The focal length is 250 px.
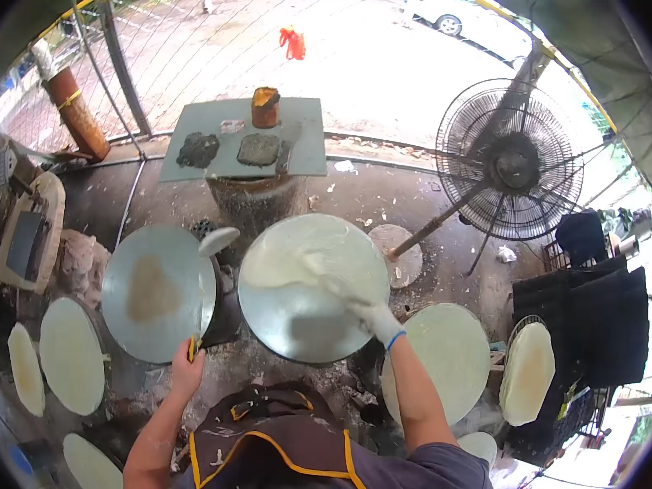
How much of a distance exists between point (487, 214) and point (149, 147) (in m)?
2.45

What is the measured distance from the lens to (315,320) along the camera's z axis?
0.58 m

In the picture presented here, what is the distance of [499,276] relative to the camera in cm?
178.6

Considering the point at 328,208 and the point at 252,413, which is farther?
the point at 328,208

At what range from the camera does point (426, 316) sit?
639 millimetres

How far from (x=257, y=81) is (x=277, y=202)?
56.56 inches

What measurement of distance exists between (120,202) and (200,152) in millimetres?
1526

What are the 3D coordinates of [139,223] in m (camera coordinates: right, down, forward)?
(-1.304, -0.152, 1.391)

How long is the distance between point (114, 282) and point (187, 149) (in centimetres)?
44.2

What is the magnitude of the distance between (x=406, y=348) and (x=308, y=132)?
63.9 centimetres

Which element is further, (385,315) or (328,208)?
(328,208)

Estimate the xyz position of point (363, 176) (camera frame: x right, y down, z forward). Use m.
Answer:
(0.277, -0.502, 1.799)

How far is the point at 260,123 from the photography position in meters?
0.65

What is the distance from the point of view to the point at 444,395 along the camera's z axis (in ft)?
1.90

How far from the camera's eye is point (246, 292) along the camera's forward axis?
59.9cm

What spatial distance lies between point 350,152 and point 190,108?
1399 millimetres

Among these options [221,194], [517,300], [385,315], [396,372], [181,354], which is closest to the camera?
[181,354]

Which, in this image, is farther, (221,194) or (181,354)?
(221,194)

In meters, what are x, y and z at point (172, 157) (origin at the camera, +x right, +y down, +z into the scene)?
(-0.446, -0.256, 0.599)

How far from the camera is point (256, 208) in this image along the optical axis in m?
0.76

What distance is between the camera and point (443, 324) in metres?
0.63

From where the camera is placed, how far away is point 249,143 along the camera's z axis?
2.067 feet

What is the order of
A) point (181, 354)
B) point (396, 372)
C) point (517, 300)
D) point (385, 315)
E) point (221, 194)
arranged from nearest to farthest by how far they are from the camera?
point (181, 354), point (396, 372), point (385, 315), point (221, 194), point (517, 300)
